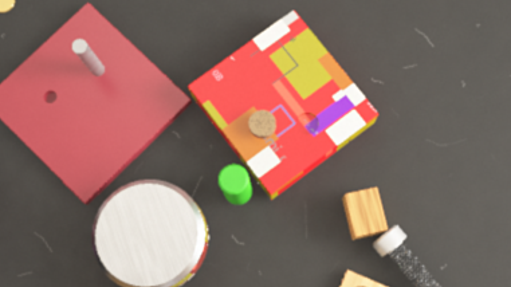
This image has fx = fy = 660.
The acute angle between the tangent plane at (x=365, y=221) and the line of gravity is 90 deg.
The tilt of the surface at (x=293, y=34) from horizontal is 0 deg.
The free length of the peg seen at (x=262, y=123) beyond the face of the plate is 0.7 cm.
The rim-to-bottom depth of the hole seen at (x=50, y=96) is 0.5 cm.
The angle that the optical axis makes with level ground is 76 deg.
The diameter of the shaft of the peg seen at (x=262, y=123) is 2.1 cm.
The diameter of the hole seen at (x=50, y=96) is 1.1 cm.
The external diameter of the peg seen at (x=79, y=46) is 1.1 cm.
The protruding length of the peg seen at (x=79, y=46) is 5.0 cm.
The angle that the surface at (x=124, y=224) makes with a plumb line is 90 deg.
